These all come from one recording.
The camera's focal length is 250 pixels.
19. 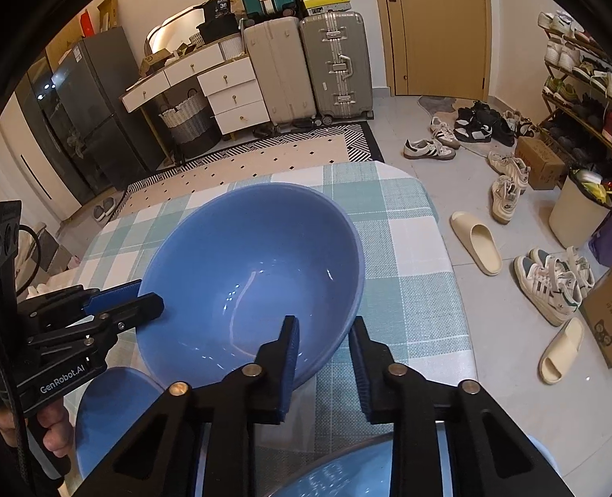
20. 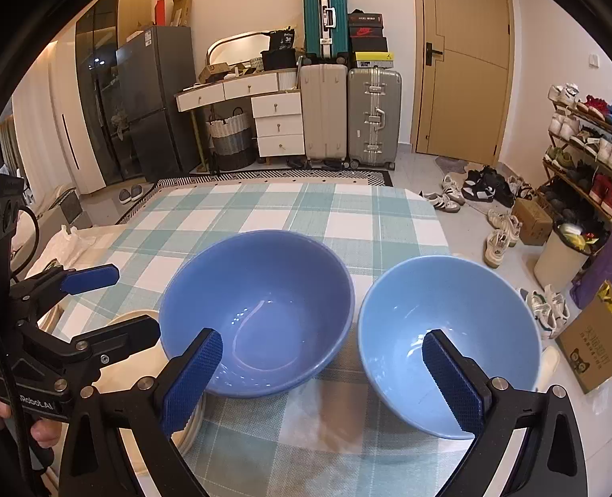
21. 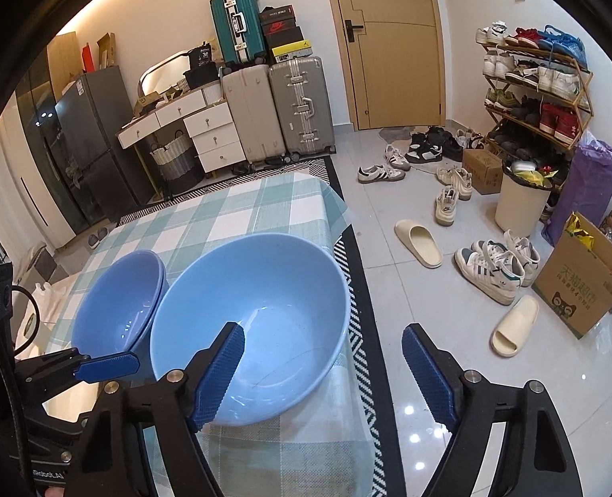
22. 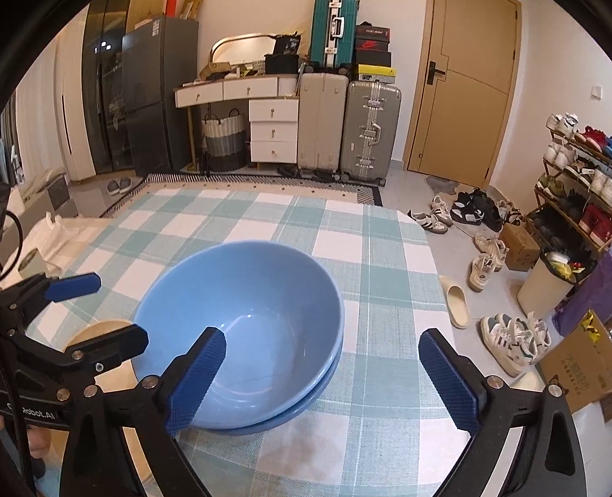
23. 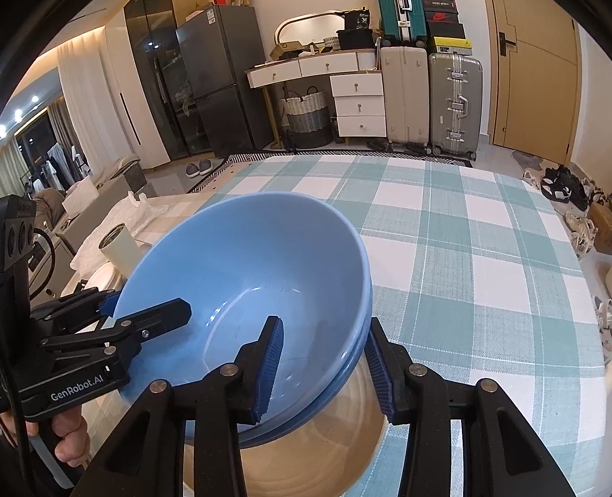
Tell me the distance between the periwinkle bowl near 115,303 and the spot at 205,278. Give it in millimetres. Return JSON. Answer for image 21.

{"estimate_mm": 188}

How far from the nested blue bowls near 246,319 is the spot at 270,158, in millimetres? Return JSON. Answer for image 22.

{"estimate_mm": 1835}

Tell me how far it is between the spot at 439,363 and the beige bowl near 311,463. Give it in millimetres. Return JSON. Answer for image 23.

{"estimate_mm": 152}

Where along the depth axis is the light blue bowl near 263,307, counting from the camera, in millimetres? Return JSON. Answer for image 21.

{"estimate_mm": 272}

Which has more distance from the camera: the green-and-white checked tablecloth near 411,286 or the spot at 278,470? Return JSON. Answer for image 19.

{"estimate": "green-and-white checked tablecloth near 411,286"}

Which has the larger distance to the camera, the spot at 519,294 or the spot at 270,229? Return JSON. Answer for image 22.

{"estimate": "spot at 519,294"}

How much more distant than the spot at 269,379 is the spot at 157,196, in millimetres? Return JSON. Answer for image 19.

{"estimate_mm": 1462}

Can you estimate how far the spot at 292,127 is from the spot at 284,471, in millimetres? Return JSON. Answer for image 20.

{"estimate_mm": 1950}

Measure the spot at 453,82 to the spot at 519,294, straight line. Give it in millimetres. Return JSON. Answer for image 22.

{"estimate_mm": 1923}

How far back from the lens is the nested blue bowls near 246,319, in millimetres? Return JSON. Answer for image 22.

{"estimate_mm": 256}

